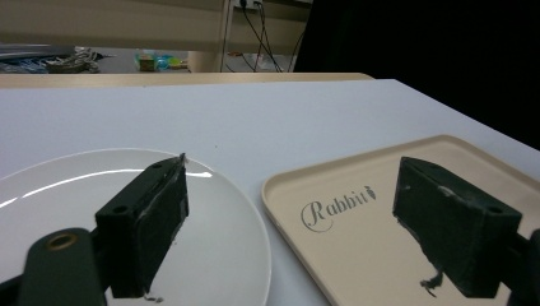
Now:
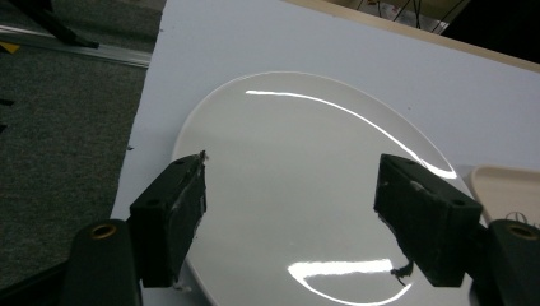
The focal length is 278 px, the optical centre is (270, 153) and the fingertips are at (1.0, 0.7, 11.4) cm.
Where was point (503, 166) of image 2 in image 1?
[295, 168]
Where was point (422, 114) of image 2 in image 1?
[229, 147]
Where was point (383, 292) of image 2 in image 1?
out of view
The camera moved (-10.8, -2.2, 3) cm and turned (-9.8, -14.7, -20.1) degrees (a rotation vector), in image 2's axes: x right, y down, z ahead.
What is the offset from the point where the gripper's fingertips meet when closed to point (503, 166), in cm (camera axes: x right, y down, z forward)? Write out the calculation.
In image 1: (295, 168)
Lens distortion: small
Corrected for the turn = (295, 168) rotated by (9.8, 14.7, 20.1) degrees = (370, 142)
Disparity in x = 370 - 503 = -133 px
Pixels from centre = 370 - 270 = 100 px
Depth = (focal length * move right - pixels from centre * move ahead) / disparity = (278 * (-10.8) - 100 * 3) / (-133) = (-3002.4 - 300) / (-133) = -3302.4 / (-133) = 24.8 cm
Right of the camera ~ 21.1 cm
Down from the camera ~ 1.2 cm
Offset = (right, down, depth) - fingertips = (21.1, 1.2, 24.8) - (1.0, 0.7, 11.4) = (20.1, 0.5, 13.4) cm
Would closing now pinch that exact spot? no
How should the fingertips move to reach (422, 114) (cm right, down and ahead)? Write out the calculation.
In image 1: (229, 147)
Lens distortion: small
Corrected for the turn = (229, 147) rotated by (9.8, 14.7, 20.1) degrees = (312, 98)
Disparity in x = 312 - 422 = -110 px
Pixels from centre = 312 - 270 = 42 px
Depth = (focal length * move right - pixels from centre * move ahead) / disparity = (278 * (-10.8) - 42 * 3) / (-110) = (-3002.4 - 126) / (-110) = -3128.4 / (-110) = 28.4 cm
Right of the camera = (x - centre x) * depth / focal length = (422 - 270) * 28.4 / 278 = 15.5 cm
Down from the camera = (y - centre y) * depth / focal length = (114 - 153) * 28.4 / 278 = -4.0 cm
Offset = (right, down, depth) - fingertips = (15.5, -4.0, 28.4) - (1.0, 0.7, 11.4) = (14.5, -4.7, 17.0) cm
Would closing now pinch that exact spot? no
